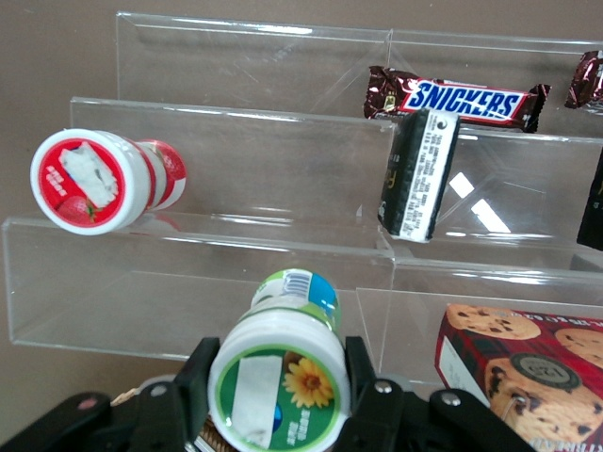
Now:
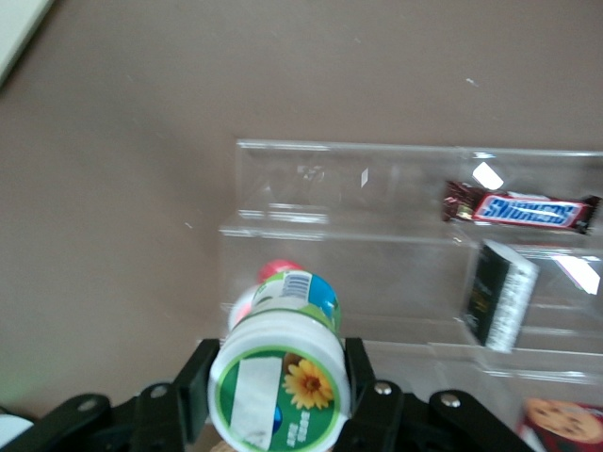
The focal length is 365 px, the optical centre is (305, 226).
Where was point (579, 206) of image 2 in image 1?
[526, 95]
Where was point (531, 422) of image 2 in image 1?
[452, 327]
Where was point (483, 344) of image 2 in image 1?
[397, 233]
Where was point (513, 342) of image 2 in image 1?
[430, 226]
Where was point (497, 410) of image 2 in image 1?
[411, 324]
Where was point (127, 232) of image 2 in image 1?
out of view
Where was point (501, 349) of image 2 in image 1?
[417, 239]
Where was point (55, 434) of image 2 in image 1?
on the gripper
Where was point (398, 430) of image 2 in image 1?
on the gripper
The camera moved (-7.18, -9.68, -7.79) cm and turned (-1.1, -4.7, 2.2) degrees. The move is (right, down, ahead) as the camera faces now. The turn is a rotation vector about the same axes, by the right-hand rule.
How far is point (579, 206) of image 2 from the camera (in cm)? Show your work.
Same point in image 1: (526, 95)
Lens distortion: small
With the camera's turn undone = (526, 95) rotated by (1.1, 4.7, -2.2) degrees = (565, 70)
Shift in y = 70 - 206 = -136 px
Pixels from centre = 70 - 226 = -156 px
Depth = (focal length × move down - pixels from centre × move ahead) / shift = (365 × (-9.68) - (-156) × (-7.79)) / (-136) = (-3533.2 - 1215.24) / (-136) = -4748.44 / (-136) = 34.9 cm
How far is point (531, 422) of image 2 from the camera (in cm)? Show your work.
Same point in image 1: (452, 327)
Lens distortion: small
With the camera's turn undone = (452, 327) rotated by (1.1, 4.7, -2.2) degrees = (491, 317)
Shift in y = 317 - 422 = -105 px
Pixels from centre = 317 - 226 = 91 px
Depth = (focal length × move down - pixels from centre × move ahead) / shift = (365 × (-9.68) - 91 × (-7.79)) / (-105) = (-3533.2 - (-708.89)) / (-105) = -2824.31 / (-105) = 26.9 cm
